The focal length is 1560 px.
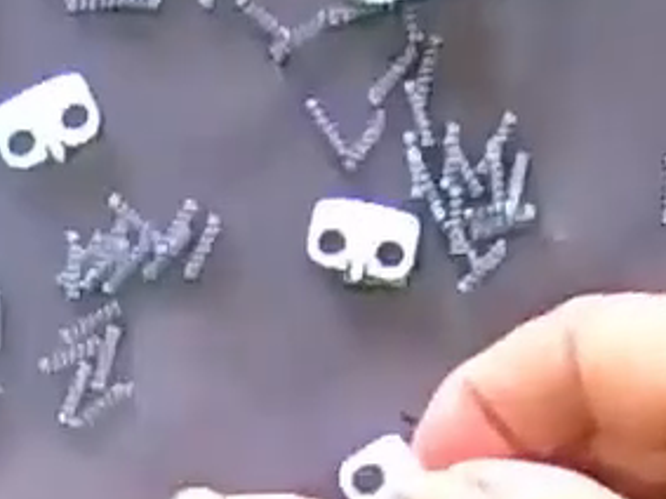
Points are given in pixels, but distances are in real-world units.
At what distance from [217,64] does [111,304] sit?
46 mm

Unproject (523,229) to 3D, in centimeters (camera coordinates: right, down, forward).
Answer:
(3.3, -0.3, 27.2)

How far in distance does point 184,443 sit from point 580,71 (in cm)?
9.4

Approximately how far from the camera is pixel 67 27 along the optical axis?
0.274m

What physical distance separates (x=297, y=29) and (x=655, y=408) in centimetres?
9.4

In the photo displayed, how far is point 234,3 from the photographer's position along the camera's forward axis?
27.5cm

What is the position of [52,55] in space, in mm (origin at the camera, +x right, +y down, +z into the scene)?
(-49, -34, 274)

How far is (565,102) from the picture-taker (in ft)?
0.897

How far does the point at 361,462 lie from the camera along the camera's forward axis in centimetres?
23.9

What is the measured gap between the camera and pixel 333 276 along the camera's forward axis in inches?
10.68

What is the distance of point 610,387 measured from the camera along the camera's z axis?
8.99 inches

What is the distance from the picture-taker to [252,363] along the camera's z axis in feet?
0.889

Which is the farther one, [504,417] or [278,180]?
[278,180]

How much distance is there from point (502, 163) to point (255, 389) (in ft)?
0.190

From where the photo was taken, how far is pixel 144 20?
275 millimetres

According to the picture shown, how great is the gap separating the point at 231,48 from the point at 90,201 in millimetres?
36

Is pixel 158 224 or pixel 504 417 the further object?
pixel 158 224

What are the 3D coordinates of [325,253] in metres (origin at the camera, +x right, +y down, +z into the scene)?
(-0.001, 0.001, 0.271)

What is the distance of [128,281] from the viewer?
27.2 cm

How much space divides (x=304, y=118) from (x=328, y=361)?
0.139 feet
